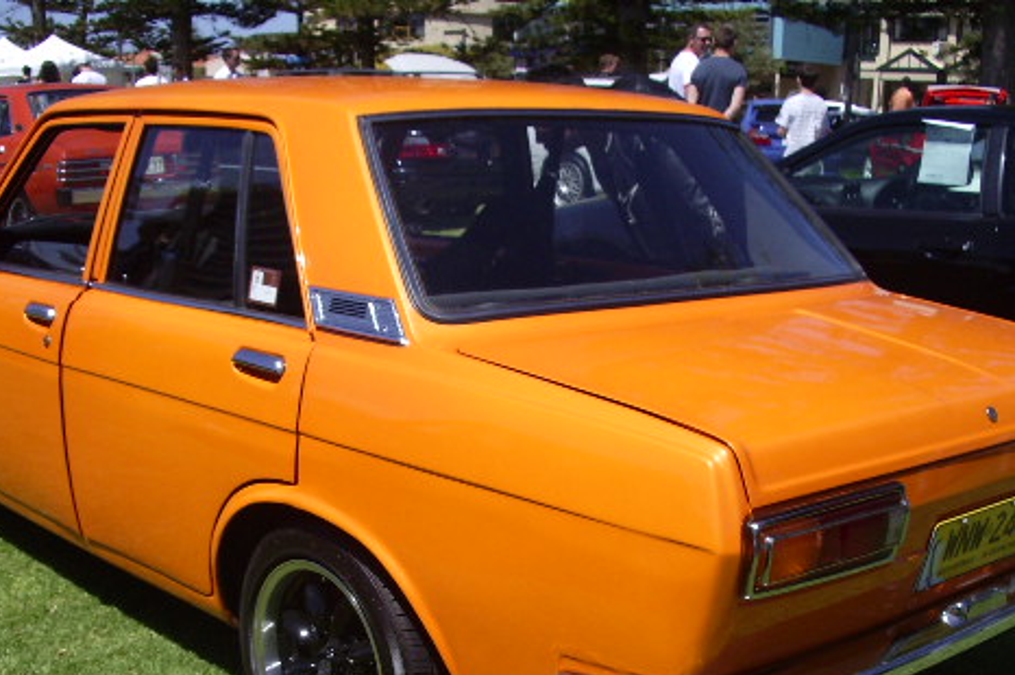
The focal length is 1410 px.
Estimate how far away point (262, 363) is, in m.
2.714
